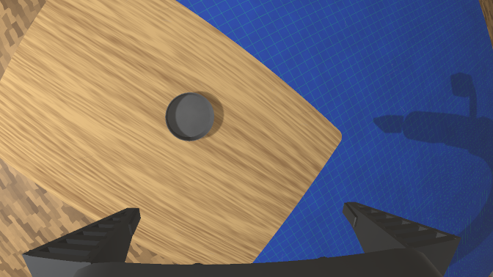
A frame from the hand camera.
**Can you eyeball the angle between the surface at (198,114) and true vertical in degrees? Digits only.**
90

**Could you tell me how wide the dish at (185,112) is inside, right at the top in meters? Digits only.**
0.078

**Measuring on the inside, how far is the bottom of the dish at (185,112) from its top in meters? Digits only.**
0.018

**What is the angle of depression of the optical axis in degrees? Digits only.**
71

